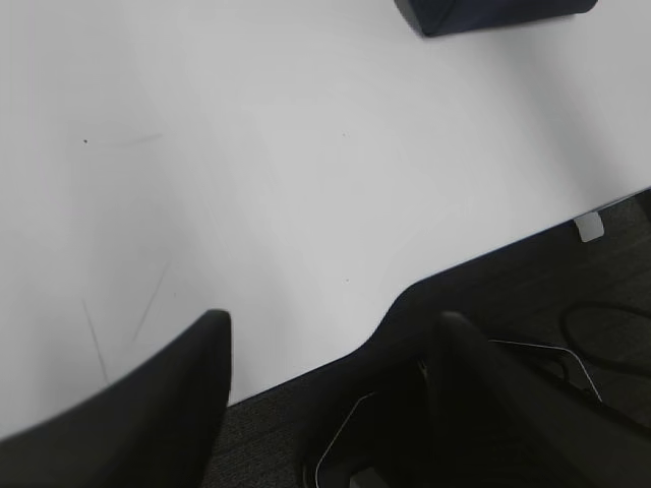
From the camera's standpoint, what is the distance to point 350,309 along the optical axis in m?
0.30

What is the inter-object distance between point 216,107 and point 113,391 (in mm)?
282

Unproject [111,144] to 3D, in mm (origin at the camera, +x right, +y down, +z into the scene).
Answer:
(-138, -53, 324)

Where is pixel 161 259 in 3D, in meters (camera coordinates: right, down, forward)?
(-0.100, 0.020, 0.305)

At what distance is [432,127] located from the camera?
345mm

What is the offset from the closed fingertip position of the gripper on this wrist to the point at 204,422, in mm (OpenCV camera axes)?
(-26, 6, -23)

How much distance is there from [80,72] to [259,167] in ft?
0.45

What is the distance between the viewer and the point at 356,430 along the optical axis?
85.8cm

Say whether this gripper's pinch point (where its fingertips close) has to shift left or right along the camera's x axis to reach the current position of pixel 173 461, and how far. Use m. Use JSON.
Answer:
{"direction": "left", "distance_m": 0.026}

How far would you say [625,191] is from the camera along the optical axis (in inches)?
13.43

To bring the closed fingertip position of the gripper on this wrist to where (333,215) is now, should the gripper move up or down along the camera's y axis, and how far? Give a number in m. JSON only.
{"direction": "up", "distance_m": 0.039}

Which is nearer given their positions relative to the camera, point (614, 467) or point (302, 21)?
point (614, 467)

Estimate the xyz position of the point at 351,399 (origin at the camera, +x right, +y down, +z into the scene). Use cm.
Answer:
(4.6, 30.8, 89.7)

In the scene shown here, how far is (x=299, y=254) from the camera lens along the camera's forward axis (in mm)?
312

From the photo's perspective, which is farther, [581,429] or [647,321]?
[647,321]

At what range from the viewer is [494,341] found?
94.8cm

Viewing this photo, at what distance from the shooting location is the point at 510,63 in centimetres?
36.4

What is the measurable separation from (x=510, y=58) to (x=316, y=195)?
177mm

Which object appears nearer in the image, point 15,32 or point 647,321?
point 15,32

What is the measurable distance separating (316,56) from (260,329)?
19.3 cm

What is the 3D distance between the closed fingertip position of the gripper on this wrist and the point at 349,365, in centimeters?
82.5

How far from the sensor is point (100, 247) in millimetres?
305

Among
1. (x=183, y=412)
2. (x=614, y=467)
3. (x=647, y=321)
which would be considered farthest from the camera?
(x=647, y=321)

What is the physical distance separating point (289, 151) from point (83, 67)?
0.490ft

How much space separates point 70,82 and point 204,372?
12.04 inches

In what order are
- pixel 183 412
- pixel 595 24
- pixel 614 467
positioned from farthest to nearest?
pixel 595 24 > pixel 183 412 > pixel 614 467

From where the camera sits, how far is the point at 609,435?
70 millimetres
